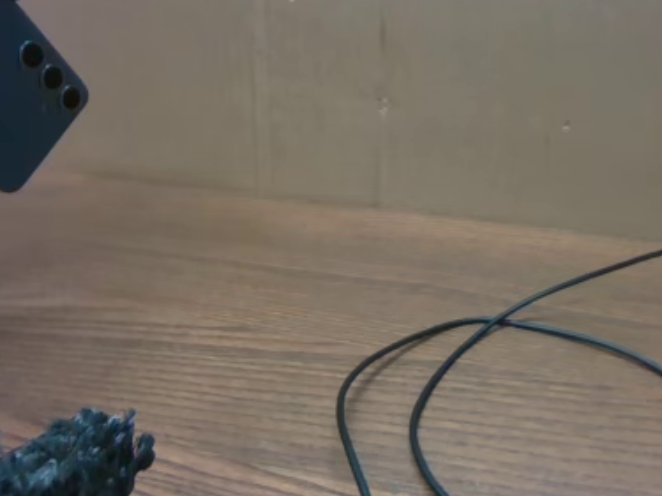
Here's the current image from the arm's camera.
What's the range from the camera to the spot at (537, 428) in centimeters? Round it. Roughly 34 centimeters from the viewpoint.
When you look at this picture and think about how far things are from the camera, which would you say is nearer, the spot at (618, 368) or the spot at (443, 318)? The spot at (618, 368) is the nearer one.
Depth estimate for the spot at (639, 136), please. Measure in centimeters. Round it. Depth: 53 centimeters.
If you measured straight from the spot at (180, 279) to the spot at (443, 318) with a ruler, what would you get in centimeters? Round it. Roughly 23 centimeters.
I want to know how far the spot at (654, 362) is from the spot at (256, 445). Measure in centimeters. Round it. Somewhere around 28 centimeters.
